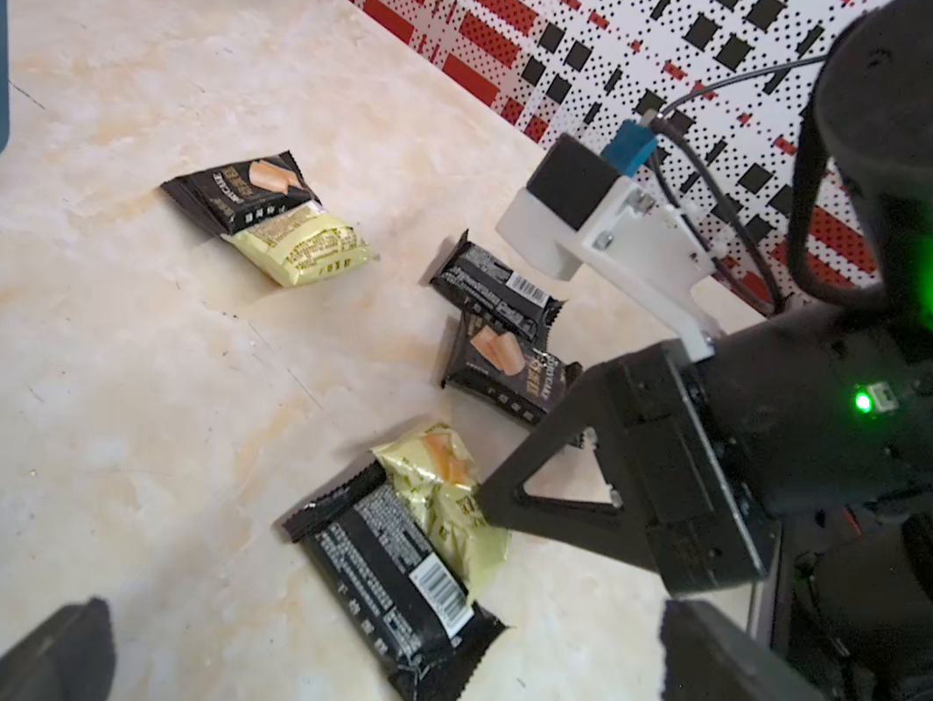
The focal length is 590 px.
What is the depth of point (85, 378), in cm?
25.2
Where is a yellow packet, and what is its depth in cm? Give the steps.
Position in the image: (305, 248)
Opposite edges: (287, 211), (315, 281)
Size in the image = sqrt((315 - 287)**2 + (281 - 211)**2) = 75 px
Real size ~ 3.9 cm
Depth = focal length * real size / size in the image = 590 * 3.9 / 75 = 30.7 cm
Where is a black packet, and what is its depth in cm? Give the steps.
Position in the image: (427, 635)
Opposite edges: (358, 625), (442, 561)
Size in the image = sqrt((442 - 358)**2 + (625 - 561)**2) = 106 px
Real size ~ 4.1 cm
Depth = focal length * real size / size in the image = 590 * 4.1 / 106 = 22.8 cm
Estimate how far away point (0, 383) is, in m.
0.238
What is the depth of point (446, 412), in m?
0.311
